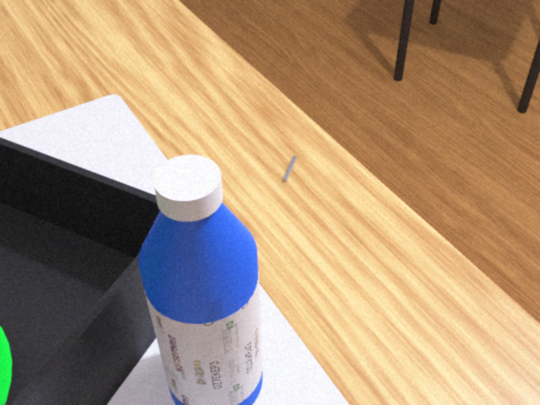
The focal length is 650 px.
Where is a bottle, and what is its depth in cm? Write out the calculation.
Position in the image: (202, 288)
Endpoints: (142, 283), (258, 278)
Span in pixels = sqrt((258 - 142)^2 + (283 - 278)^2) = 116 px
Actual span: about 5.7 cm
Depth = focal length * actual span / span in pixels = 650 * 5.7 / 116 = 31.9 cm
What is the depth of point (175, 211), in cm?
28.3
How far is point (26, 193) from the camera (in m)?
0.493
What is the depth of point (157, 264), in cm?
30.5
